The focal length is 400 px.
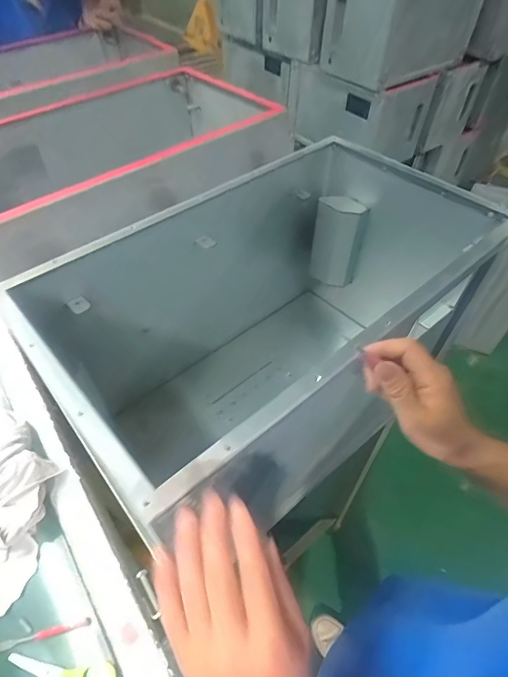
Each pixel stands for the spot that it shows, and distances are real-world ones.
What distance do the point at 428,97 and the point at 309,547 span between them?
1.753 metres

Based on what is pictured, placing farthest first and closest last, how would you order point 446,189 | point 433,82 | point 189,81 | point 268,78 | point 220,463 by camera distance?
point 268,78 > point 433,82 > point 189,81 > point 446,189 > point 220,463

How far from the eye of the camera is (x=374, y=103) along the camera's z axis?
159.6cm

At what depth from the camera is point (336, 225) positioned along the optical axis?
677mm

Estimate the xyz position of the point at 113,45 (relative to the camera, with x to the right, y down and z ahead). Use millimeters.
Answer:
(-363, -748, 1074)

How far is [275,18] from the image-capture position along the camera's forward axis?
1.760 meters

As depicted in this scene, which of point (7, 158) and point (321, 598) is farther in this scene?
point (321, 598)

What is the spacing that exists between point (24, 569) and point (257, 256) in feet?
1.883

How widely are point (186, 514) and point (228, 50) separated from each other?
7.658 feet

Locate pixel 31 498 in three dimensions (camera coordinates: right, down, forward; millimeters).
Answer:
(-300, 215, 518)

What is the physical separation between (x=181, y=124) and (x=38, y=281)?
2.048 feet

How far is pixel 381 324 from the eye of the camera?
37.7 centimetres

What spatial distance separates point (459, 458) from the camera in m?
0.320

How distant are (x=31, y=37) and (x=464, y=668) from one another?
1.362 meters

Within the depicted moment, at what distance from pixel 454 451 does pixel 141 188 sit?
1.664 ft

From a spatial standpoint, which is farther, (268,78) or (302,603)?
(268,78)

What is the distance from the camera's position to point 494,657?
0.219 meters

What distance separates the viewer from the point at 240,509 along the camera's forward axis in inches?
9.31

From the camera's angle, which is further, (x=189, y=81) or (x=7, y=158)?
(x=189, y=81)

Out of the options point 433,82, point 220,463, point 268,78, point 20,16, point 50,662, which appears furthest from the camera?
point 268,78

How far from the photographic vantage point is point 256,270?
720 mm

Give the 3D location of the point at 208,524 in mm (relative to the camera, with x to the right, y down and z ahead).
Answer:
(-27, 110, 229)

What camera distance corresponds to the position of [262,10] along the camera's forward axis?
1.783 m
